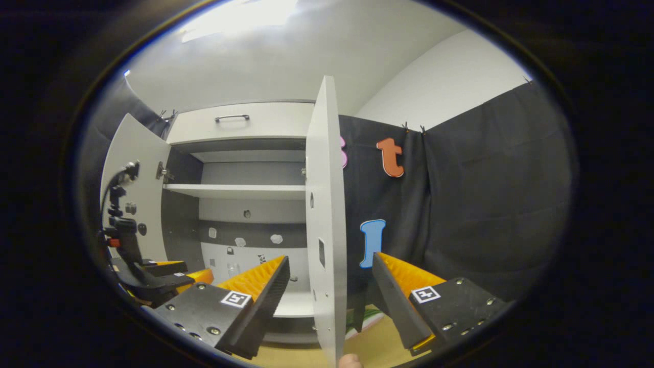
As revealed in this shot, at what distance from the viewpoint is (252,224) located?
570 millimetres

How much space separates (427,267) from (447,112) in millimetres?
1159

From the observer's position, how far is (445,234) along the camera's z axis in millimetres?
698

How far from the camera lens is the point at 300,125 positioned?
1.408 feet

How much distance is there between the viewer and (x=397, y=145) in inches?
35.31

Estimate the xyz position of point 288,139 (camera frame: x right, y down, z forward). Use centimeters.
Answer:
(-10.8, -15.3, 42.4)

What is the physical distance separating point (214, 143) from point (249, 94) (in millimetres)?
1567

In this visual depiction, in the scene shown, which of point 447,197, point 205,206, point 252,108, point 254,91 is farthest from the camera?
point 254,91

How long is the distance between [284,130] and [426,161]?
2.879 ft

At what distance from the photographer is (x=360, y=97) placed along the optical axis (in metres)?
1.70

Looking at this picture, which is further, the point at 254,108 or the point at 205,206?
the point at 205,206

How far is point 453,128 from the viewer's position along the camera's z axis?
0.67 m

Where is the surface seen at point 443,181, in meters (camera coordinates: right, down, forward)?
(0.667, -0.043, 0.755)

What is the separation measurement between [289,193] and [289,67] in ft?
4.95

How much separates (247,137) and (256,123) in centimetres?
5.6

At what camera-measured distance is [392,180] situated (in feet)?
2.80

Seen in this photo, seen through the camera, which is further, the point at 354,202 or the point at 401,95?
the point at 401,95

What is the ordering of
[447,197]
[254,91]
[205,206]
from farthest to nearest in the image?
[254,91] > [447,197] > [205,206]

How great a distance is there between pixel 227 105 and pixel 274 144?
0.24 meters

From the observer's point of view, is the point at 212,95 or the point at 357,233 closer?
the point at 357,233

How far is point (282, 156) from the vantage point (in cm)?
56.2

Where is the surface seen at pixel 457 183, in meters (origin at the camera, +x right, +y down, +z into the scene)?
(0.695, -0.028, 0.666)

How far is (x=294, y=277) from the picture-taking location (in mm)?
575
